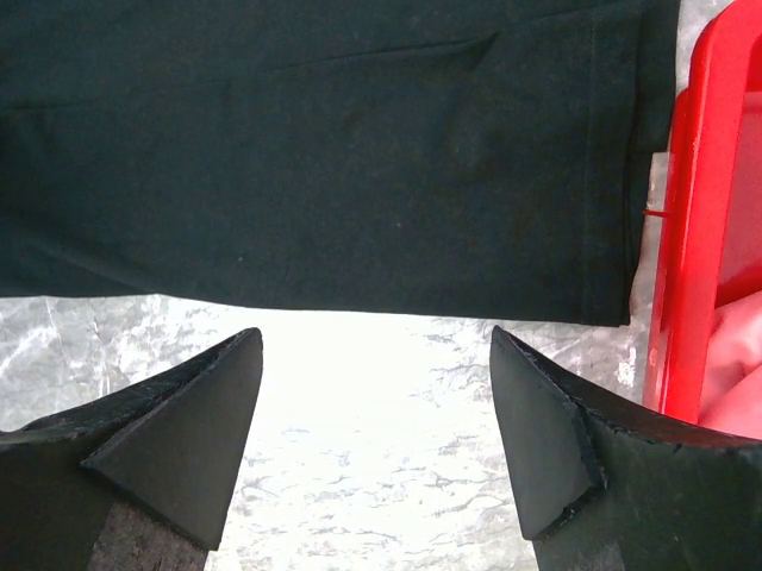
[request] Taking the red plastic bin at pixel column 710, row 252 as the reference, is the black cloth at pixel column 435, row 157 farther or closer from the camera's point of view?
Options: farther | closer
[reply] farther
[request] Locate the black cloth at pixel column 435, row 157 first; is the red plastic bin at pixel column 710, row 252 on its left or right side in the image?
Options: right | left
[reply] right
[request] To bring the black cloth at pixel column 435, row 157 over to the red plastic bin at pixel column 710, row 252, does the robot need to move it down or up in the image?
Options: down | up
[reply] down
